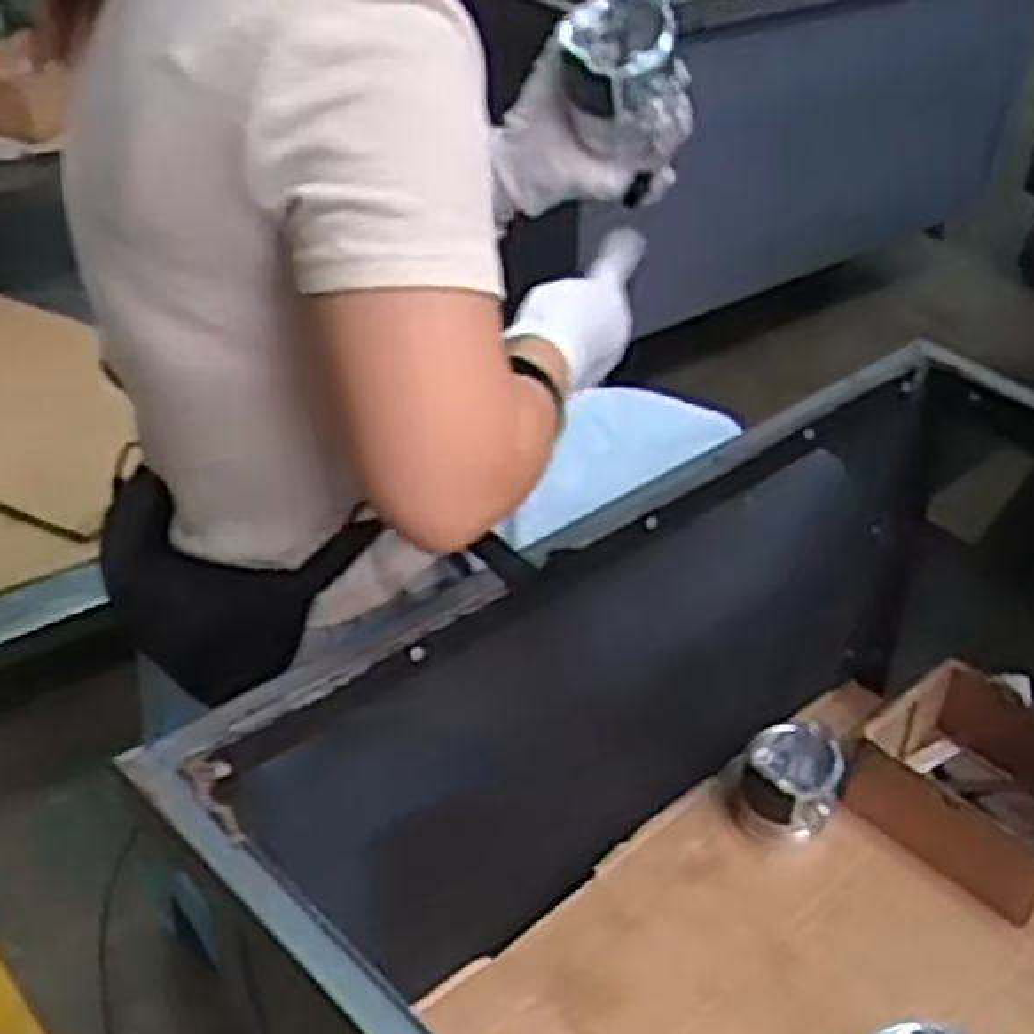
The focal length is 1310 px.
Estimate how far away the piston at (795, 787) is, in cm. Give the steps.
Endpoints: (790, 719), (791, 841)
True span ≈ 10.5 cm
Span in pixels = √((791 − 790)² + (841 − 719)²) = 122 px
Distance = focal length × true span / span in pixels = 1310 × 10.5 / 122 = 112.7 cm
